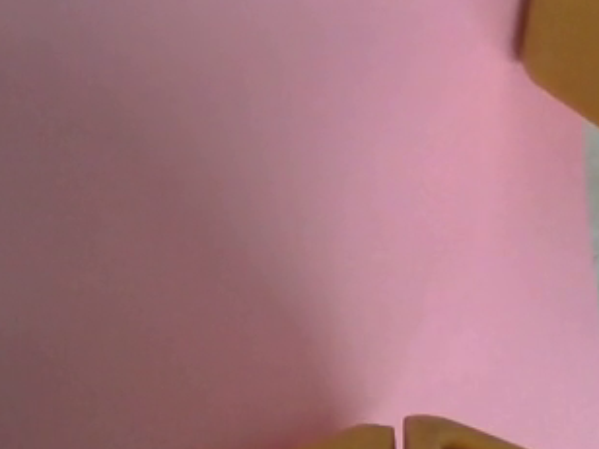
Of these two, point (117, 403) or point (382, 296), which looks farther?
point (382, 296)

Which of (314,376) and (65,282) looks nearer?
(65,282)

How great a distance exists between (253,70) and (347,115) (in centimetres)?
1.5

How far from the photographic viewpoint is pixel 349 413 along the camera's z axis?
109 mm

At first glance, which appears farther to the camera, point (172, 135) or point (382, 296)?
point (382, 296)

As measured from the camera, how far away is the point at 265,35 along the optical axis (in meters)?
0.073

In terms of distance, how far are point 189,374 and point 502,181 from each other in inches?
2.17

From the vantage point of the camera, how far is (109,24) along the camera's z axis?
63 mm

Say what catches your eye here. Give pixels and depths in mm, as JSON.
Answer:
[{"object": "sheet", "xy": [201, 63], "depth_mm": 70}]

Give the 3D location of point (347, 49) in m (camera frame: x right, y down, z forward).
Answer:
(0.005, -0.019, 0.081)

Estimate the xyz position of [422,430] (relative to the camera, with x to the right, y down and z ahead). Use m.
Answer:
(0.014, 0.023, 0.086)

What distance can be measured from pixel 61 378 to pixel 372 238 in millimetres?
41

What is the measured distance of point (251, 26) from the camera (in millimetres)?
72

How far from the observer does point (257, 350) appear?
0.092 m

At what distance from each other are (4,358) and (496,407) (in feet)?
0.324

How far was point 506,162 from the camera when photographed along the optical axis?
0.365 feet

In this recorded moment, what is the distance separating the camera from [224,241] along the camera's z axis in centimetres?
8.1

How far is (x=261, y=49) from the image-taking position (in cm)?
7.4
